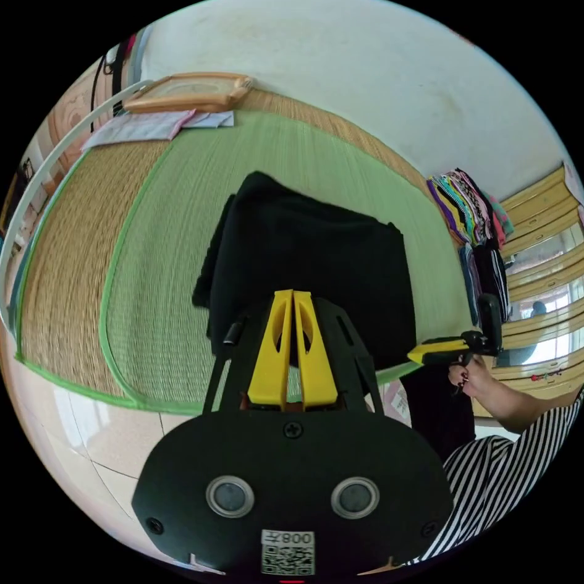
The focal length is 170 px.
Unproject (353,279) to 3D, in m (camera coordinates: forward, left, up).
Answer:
(0.301, -0.110, 0.023)

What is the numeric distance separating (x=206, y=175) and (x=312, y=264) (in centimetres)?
26.1

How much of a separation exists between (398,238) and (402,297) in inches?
6.51

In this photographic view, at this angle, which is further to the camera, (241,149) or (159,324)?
(241,149)

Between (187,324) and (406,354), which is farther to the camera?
(406,354)

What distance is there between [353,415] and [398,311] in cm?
36.2

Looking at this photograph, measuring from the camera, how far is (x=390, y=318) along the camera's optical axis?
1.057 ft

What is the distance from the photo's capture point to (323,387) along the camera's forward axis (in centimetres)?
6.4

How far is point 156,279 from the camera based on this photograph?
0.655ft

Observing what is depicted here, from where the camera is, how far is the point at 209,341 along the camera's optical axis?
0.212 m

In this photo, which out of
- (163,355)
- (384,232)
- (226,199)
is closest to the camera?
(163,355)

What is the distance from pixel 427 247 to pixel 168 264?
755mm

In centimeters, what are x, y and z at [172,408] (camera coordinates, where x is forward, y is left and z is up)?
(16.5, 16.1, -15.2)

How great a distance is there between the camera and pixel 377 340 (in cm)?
29.6

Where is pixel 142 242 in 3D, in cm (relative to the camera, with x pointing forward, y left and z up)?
(19.9, 22.5, 7.7)

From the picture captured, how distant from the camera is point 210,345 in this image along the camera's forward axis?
210mm

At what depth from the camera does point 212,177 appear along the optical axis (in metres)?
0.267

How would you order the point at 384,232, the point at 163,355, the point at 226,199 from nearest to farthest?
the point at 163,355, the point at 226,199, the point at 384,232

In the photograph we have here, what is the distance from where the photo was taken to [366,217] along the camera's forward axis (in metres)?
0.367

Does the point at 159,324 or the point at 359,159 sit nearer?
the point at 159,324

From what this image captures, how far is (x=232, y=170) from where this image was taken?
11.25 inches

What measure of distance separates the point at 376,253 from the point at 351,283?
0.376 feet

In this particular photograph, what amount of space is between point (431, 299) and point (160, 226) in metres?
0.693
